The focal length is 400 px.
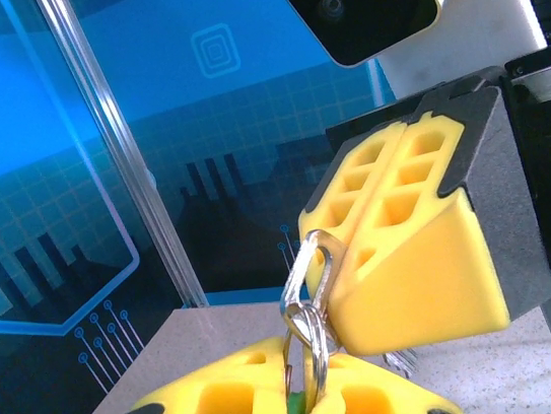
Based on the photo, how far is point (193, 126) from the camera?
744 mm

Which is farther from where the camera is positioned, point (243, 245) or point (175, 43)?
point (243, 245)

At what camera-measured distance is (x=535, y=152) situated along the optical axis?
0.369 feet

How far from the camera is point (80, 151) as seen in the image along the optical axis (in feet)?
2.379

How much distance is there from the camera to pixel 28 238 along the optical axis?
2.024 ft

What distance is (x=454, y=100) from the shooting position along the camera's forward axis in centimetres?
10.7

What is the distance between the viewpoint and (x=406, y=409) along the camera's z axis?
61mm

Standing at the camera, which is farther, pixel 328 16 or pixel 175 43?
pixel 175 43

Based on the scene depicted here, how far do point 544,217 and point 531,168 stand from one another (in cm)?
1.6

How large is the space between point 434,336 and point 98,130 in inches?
31.40

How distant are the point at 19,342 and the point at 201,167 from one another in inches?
16.16

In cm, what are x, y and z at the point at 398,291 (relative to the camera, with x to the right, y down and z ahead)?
(2.6, 1.8, 8.2)

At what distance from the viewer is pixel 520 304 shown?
8.8cm

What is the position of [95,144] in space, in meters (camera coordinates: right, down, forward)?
(-0.339, -0.117, 0.759)

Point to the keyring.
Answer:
[307,309]

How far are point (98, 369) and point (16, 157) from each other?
1.238ft

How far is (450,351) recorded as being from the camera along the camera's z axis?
0.535 meters

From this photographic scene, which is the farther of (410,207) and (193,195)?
(193,195)
